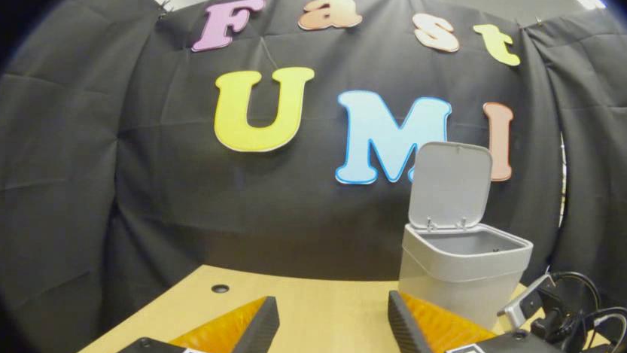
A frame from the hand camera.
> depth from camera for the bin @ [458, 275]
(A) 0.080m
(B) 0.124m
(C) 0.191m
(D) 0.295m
D
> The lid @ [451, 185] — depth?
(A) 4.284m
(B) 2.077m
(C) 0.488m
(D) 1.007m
C
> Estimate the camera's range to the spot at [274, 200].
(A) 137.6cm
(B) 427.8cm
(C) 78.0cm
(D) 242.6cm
C
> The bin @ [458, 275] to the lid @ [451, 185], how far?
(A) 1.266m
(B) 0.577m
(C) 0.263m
C
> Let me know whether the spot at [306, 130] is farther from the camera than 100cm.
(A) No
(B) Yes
A
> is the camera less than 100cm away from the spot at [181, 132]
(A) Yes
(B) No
A
